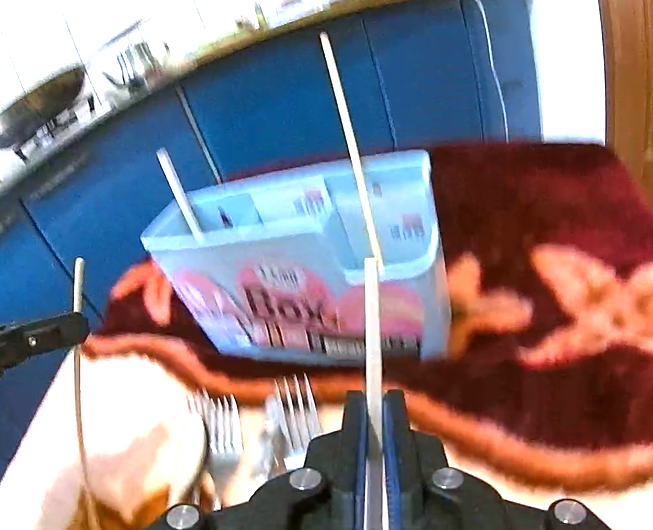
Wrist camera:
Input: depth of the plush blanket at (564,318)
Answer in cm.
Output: 23.5 centimetres
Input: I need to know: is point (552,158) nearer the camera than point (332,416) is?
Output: no
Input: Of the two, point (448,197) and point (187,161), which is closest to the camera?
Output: point (448,197)
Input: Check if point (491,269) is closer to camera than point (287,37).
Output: yes
